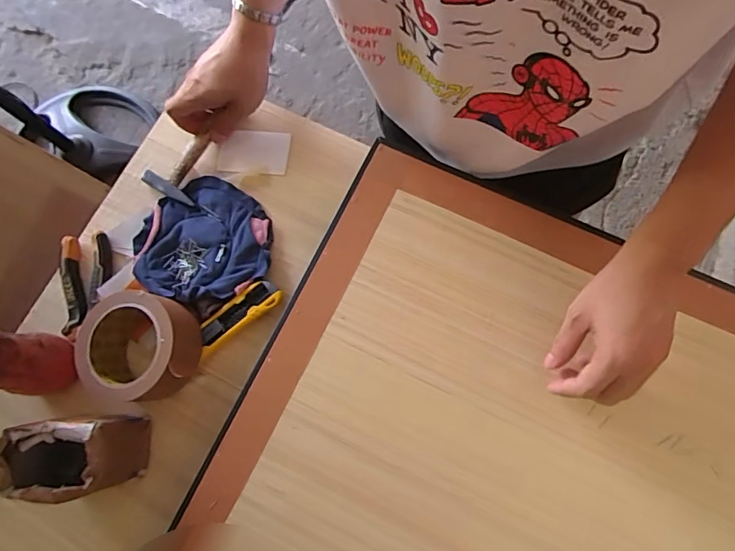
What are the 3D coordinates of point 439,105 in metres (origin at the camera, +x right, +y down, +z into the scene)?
(0.060, -0.140, 0.387)

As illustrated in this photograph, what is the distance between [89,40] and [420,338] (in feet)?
5.44

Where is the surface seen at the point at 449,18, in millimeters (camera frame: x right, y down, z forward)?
(49, -151, 277)

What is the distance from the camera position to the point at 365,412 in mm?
453

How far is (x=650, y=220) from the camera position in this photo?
1.201ft

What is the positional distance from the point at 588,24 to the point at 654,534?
412 millimetres

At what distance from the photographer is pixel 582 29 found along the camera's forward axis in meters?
0.26

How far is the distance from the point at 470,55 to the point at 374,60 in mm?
112

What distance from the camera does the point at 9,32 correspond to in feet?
5.26

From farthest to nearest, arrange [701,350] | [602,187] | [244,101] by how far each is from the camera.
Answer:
[602,187], [244,101], [701,350]

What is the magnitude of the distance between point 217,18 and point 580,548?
1.69 metres

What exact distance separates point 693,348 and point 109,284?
59.1cm

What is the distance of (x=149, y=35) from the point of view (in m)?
1.54

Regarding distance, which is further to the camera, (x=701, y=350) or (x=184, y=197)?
(x=184, y=197)

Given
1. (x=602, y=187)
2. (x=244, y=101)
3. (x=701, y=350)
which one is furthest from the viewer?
(x=602, y=187)

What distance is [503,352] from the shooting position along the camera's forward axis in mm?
454

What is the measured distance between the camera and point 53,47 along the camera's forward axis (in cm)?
157.3

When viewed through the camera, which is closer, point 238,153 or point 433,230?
point 433,230

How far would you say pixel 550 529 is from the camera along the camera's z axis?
0.42 metres

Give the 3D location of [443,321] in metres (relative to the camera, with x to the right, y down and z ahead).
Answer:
(0.075, 0.045, 0.466)

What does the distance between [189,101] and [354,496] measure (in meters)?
0.43

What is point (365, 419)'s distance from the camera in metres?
0.45

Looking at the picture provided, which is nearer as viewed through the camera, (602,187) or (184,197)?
(184,197)
